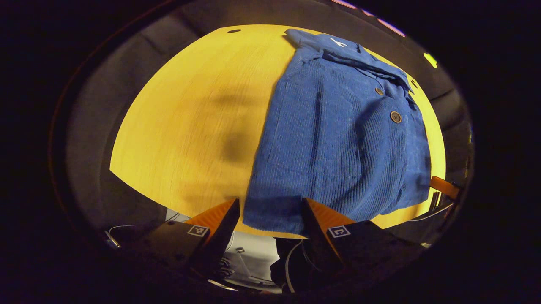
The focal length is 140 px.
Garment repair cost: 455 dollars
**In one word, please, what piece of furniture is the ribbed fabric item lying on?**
Table

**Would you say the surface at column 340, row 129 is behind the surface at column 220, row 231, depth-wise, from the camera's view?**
Yes

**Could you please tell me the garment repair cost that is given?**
It is 455 dollars.

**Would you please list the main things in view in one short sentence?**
A blue ribbed garment with buttons, a yellow wooden table and two orange and black gripper fingers are in view.

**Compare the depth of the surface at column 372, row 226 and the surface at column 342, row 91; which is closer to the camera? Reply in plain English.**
That's the surface at column 372, row 226.

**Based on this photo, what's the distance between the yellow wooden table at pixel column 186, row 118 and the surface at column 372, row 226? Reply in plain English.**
About 23.6 cm apart.

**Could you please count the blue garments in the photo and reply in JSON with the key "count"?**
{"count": 1}

